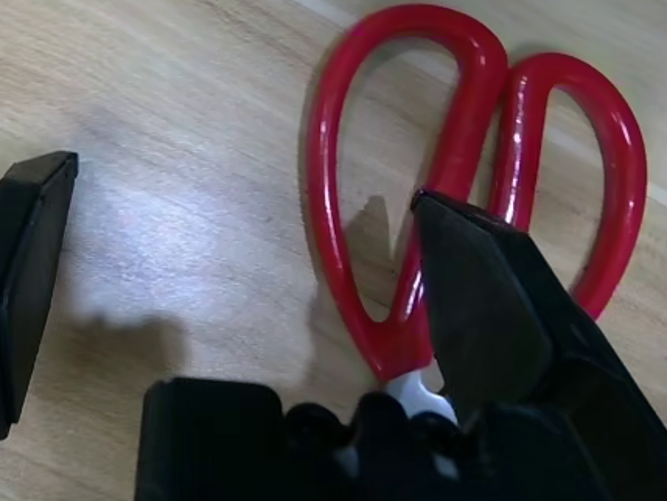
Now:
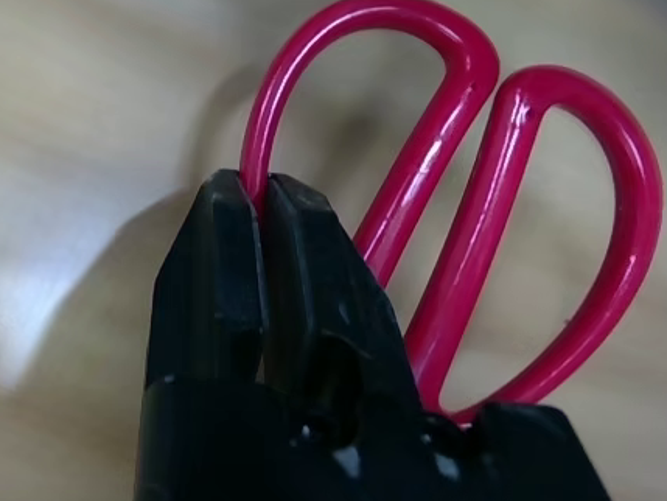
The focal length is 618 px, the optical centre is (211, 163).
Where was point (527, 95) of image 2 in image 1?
moved
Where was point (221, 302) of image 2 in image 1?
on the gripper
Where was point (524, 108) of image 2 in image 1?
moved
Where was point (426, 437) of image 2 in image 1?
on the gripper
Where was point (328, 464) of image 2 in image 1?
on the gripper
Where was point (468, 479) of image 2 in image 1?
on the gripper
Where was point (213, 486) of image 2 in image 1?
on the gripper
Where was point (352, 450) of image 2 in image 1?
on the gripper
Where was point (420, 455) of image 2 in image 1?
on the gripper
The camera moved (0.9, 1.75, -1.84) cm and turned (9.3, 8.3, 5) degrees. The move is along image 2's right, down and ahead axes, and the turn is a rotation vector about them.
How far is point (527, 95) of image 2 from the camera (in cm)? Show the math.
In image 1: it moved, so can't triangulate
Estimated depth: about 11.3 cm
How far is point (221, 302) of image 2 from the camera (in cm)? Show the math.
In image 1: it moves with the camera, so can't triangulate
Estimated depth: about 8.2 cm
